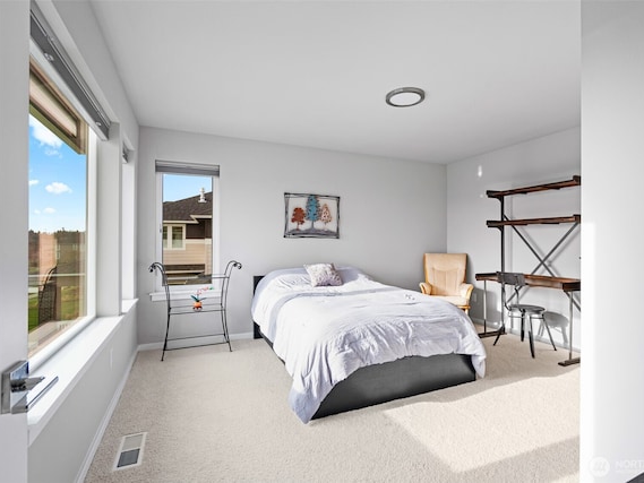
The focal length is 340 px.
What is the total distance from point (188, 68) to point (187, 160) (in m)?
1.59

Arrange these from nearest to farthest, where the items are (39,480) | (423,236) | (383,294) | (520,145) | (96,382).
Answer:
(39,480), (96,382), (383,294), (520,145), (423,236)

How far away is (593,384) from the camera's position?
3.98 ft

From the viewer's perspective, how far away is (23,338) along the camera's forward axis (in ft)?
2.49

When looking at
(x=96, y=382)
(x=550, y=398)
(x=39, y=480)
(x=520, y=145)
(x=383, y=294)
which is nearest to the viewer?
(x=39, y=480)

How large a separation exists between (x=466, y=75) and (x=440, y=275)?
123 inches

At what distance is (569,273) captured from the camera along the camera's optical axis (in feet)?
12.4

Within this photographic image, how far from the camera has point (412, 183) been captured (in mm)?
5335

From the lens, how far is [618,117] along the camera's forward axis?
114 centimetres

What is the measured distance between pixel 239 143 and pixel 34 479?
3701 millimetres

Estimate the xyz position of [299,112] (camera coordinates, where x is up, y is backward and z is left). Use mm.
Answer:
(1308, -3423, 226)

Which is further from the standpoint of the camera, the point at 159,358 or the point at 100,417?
the point at 159,358

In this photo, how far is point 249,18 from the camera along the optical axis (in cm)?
202

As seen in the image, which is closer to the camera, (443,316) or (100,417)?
(100,417)

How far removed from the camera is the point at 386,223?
16.8 ft

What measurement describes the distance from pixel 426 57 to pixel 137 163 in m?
3.05

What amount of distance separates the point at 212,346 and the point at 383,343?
2.35 metres

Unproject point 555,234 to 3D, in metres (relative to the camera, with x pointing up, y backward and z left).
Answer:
(0.08, -3.93, -2.77)

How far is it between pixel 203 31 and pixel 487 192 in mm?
3821

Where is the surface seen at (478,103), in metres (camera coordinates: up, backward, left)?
(1.29, -3.12, -1.47)

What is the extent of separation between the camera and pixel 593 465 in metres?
1.21

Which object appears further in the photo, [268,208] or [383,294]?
[268,208]

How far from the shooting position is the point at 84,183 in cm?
227
